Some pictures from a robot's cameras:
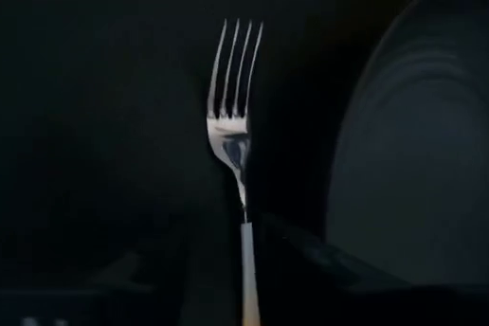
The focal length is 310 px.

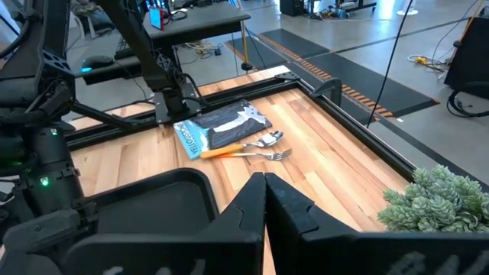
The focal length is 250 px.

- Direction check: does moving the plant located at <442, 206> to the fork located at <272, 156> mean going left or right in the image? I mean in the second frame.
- left
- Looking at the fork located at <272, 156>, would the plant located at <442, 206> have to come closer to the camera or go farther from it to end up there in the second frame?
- farther
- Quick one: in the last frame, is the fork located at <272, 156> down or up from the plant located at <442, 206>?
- up
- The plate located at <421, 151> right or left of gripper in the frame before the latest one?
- right
